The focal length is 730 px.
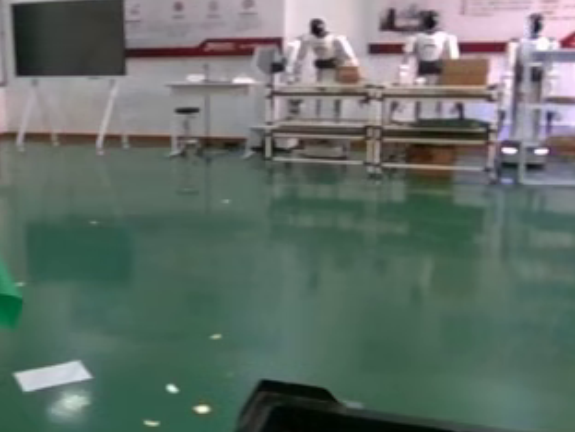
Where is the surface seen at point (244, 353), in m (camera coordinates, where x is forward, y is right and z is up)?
(2.821, -0.173, -0.536)

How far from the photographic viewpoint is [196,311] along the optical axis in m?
3.255

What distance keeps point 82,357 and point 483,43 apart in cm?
507.0

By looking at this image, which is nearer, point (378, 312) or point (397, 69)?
point (378, 312)

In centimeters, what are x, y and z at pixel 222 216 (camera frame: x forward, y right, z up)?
(495.1, -45.6, -0.8)

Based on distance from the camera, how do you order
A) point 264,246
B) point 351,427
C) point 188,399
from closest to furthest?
point 351,427 < point 188,399 < point 264,246

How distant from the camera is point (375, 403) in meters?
2.470

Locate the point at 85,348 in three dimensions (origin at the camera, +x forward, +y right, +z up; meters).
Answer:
(2.794, -0.800, -0.524)

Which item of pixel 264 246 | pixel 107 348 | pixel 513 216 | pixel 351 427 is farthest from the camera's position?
pixel 513 216

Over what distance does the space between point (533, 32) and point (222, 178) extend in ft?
9.612

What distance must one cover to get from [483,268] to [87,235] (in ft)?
7.702

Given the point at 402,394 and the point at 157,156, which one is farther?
the point at 157,156

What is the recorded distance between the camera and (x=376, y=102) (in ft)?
20.897

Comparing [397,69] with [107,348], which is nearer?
[107,348]

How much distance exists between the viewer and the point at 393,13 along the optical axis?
265.64 inches

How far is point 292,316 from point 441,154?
3679 mm

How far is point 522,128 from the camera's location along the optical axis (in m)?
6.160

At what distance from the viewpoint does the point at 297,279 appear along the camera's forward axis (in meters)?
3.708

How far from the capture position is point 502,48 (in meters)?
6.593

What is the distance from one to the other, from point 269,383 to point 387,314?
8.913ft

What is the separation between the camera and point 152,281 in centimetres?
361.6

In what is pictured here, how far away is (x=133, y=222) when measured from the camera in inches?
188.76

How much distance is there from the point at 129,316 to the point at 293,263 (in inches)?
44.40
